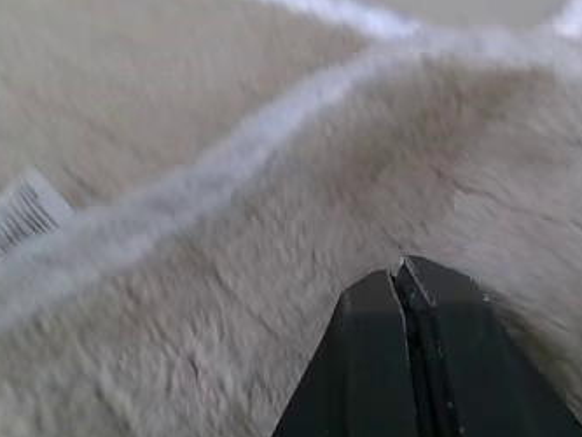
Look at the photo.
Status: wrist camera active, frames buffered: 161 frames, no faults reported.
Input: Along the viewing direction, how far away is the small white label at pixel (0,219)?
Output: 4.8 in.
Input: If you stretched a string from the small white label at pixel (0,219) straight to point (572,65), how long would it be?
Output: 3.9 in.
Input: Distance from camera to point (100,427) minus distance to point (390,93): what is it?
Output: -1.0 in.
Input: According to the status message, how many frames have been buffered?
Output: The status message reports that 161 frames have been buffered.
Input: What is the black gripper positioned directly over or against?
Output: The fuzzy beige fabric
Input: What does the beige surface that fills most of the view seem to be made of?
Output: It seems to be made of a soft, plush textile with a short pile.
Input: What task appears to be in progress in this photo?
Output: The gripper appears to be handling or approaching a soft, fuzzy piece of fabric.
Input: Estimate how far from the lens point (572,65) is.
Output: 4.3 in.
